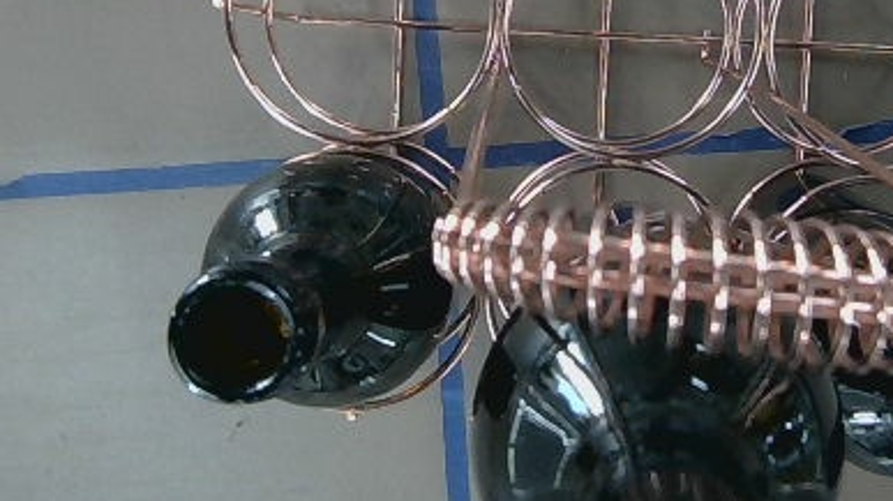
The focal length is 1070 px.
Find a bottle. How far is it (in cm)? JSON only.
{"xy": [317, 303], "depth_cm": 22.0}
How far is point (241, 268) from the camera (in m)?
0.207
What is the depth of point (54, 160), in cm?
45.0
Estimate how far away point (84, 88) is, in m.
0.448
